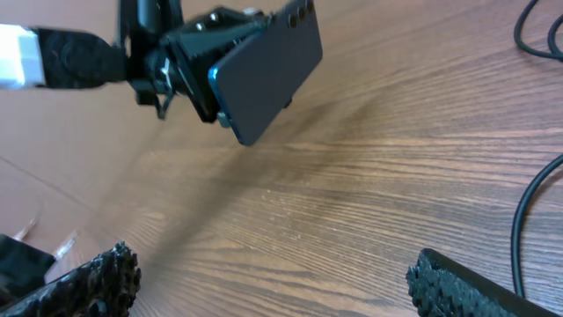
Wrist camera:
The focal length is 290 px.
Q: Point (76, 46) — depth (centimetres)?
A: The depth of point (76, 46) is 28.2 centimetres.
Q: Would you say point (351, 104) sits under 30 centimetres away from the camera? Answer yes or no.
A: No
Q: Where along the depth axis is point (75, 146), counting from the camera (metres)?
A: In this image, the depth of point (75, 146) is roughly 0.825 metres.
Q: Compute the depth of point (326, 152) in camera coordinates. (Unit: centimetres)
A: The depth of point (326, 152) is 36.8 centimetres.
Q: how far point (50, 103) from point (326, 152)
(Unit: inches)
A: Straight-line distance, point (50, 103) to point (326, 152): 32.3 inches.
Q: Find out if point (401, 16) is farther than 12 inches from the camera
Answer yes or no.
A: Yes
